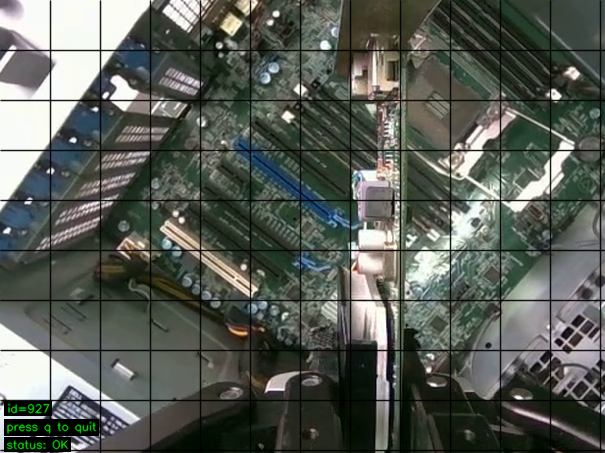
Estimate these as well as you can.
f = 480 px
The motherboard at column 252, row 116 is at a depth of 36.0cm.
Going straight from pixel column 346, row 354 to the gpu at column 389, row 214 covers 3.9cm.
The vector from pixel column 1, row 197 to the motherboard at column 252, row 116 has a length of 18.1cm.
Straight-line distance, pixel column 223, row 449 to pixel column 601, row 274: 39.5cm.
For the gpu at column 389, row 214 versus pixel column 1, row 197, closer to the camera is the gpu at column 389, row 214.
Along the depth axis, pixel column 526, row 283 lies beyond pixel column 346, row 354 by 26.3cm.
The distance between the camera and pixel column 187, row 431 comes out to 9.4cm.
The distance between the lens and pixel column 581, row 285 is 39.2cm.
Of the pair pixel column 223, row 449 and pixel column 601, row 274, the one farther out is pixel column 601, row 274.
